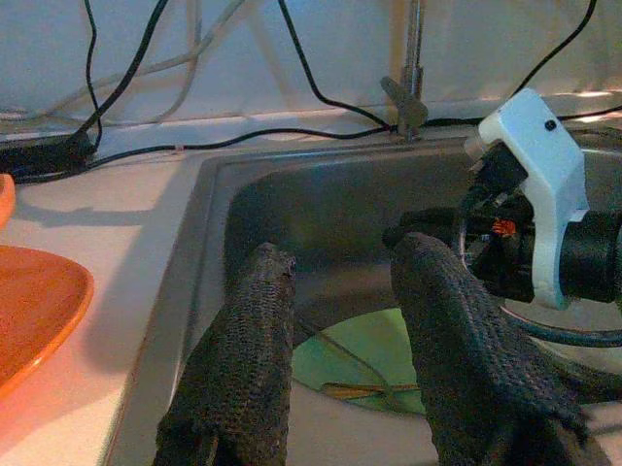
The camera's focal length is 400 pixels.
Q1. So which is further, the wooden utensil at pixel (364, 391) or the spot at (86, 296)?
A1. wooden utensil at pixel (364, 391)

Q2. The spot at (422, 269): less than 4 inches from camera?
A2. yes

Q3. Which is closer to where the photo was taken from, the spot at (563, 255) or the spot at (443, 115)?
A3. spot at (563, 255)

